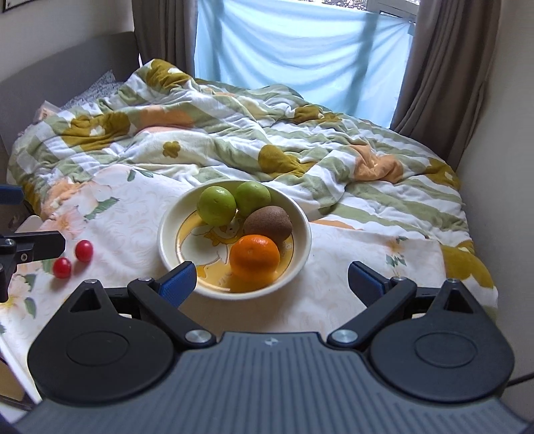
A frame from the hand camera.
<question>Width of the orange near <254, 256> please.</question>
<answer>5.7 centimetres</answer>
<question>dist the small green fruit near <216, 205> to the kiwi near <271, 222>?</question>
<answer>7.3 centimetres</answer>
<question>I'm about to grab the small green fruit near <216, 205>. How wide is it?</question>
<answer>5.2 centimetres</answer>
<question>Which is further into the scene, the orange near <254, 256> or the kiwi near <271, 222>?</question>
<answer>The kiwi</answer>
